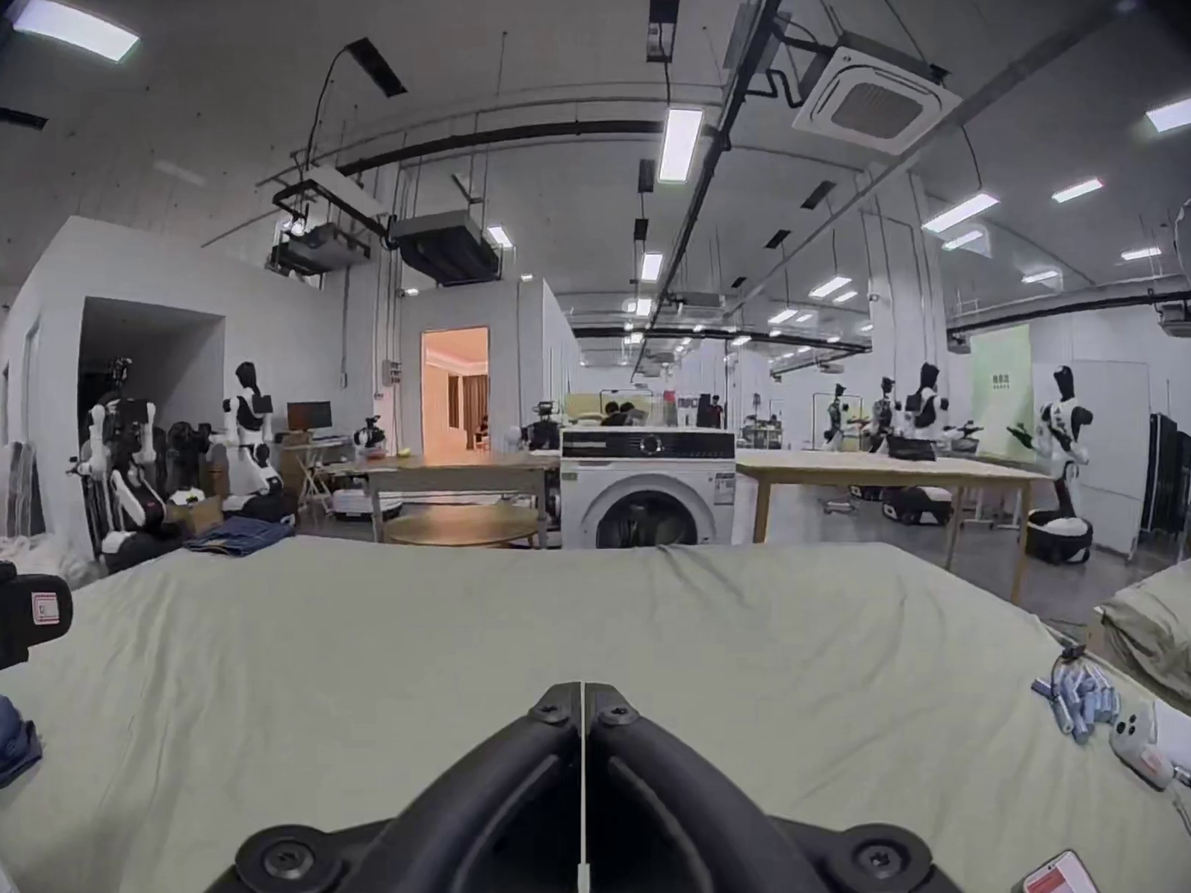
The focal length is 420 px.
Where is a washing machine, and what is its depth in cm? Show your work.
Pixel: (638, 487)
Edge pixels: (560, 487), (735, 487)
Span in pixels = 735 − 560 = 175 px
Physical span ≈ 57.9 cm
Distance = focal length × physical span / span in pixels = 420 × 57.9 / 175 = 139.0 cm
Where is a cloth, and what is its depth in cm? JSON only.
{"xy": [240, 534], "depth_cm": 90.5}
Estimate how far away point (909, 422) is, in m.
3.431
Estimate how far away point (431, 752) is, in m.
0.337
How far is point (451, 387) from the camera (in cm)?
707.0
